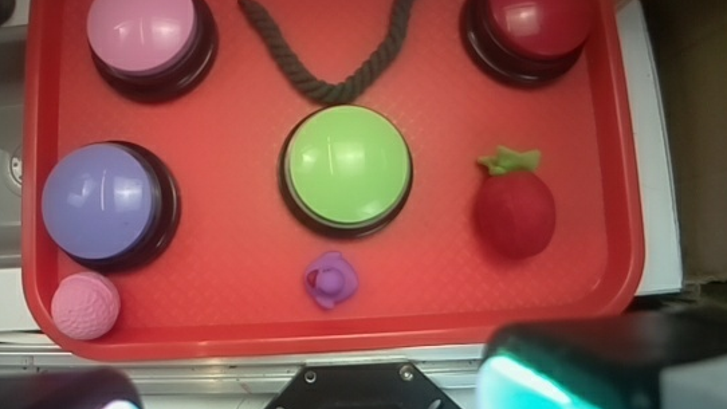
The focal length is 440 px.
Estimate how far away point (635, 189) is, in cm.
29.2
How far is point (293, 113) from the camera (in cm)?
30.5
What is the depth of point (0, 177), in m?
0.30
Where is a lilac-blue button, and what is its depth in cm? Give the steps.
Location: (103, 197)
Endpoints: (42, 205), (177, 205)
Apparent size = 177 - 42 = 135 px
True size: about 8.2 cm
Depth = focal length * true size / apparent size = 440 * 8.2 / 135 = 26.7 cm
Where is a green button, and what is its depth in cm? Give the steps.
Location: (346, 165)
Endpoints: (308, 120), (387, 211)
Apparent size = sqrt((387 - 308)^2 + (211 - 120)^2) = 121 px
True size: about 7.6 cm
Depth = focal length * true size / apparent size = 440 * 7.6 / 121 = 27.6 cm
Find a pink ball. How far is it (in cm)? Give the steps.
Location: (86, 303)
Endpoints: (51, 305), (120, 305)
Apparent size = 120 - 51 = 69 px
True size: about 4.2 cm
Depth = focal length * true size / apparent size = 440 * 4.2 / 69 = 26.8 cm
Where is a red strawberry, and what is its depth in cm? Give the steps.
Location: (515, 211)
Endpoints: (515, 152), (515, 258)
Apparent size = 258 - 152 = 106 px
True size: about 6.9 cm
Depth = focal length * true size / apparent size = 440 * 6.9 / 106 = 28.6 cm
